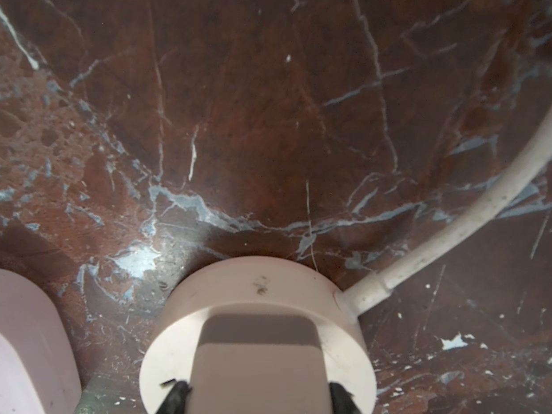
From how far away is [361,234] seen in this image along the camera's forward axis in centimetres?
12.9

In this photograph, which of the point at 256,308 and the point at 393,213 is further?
the point at 393,213

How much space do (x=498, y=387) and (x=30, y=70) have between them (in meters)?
0.254

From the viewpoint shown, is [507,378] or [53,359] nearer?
[53,359]

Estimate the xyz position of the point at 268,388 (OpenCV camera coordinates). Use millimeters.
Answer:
(-2, 47, 80)

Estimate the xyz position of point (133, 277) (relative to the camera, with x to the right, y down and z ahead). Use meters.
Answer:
(-0.067, 0.031, 0.135)

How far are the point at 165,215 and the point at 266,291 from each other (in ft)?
0.171

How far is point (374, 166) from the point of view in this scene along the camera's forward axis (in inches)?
4.65

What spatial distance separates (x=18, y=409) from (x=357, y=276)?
0.539ft

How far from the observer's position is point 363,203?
124 millimetres

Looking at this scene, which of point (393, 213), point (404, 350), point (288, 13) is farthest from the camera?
point (404, 350)

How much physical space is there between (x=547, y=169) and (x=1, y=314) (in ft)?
0.721

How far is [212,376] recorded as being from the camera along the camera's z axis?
8.2cm

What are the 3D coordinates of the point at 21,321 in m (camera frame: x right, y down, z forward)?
(-0.109, 0.046, 0.118)

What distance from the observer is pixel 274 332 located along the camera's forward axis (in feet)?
0.316

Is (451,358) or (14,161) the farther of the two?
(451,358)

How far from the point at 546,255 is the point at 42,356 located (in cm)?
22.5

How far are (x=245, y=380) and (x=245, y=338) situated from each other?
1.4cm

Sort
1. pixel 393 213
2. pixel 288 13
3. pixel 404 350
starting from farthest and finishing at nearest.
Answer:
pixel 404 350 → pixel 393 213 → pixel 288 13

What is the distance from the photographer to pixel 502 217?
12.7 centimetres

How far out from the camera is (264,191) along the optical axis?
121 millimetres

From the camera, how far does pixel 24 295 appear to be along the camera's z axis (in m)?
0.124

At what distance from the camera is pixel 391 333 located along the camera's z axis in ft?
0.492
